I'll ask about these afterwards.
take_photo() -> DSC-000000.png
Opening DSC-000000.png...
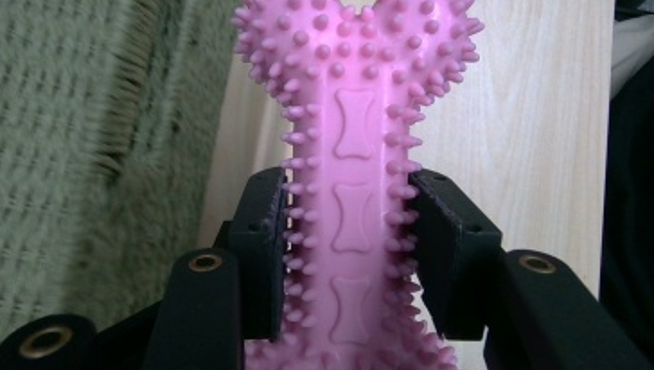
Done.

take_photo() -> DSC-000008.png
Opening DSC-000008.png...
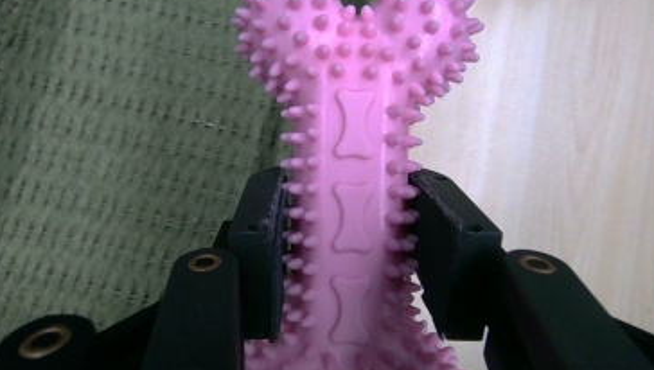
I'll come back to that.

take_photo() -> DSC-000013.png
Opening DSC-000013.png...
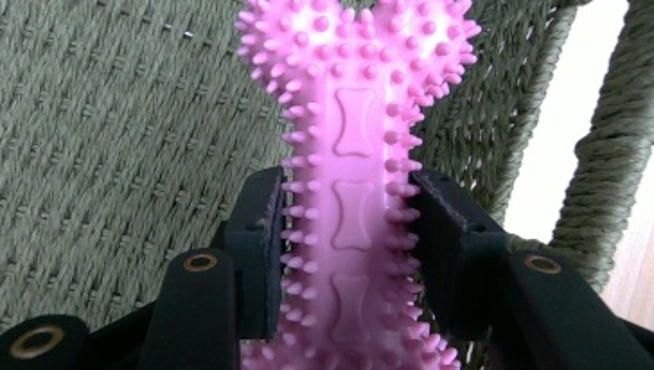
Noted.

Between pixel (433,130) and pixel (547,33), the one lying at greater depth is pixel (433,130).
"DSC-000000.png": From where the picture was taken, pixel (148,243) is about 6.3 inches away.
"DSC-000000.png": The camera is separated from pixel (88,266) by 4.7 inches.
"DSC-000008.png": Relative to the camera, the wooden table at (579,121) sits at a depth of 11.4 inches.
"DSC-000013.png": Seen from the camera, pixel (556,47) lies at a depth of 5.3 inches.
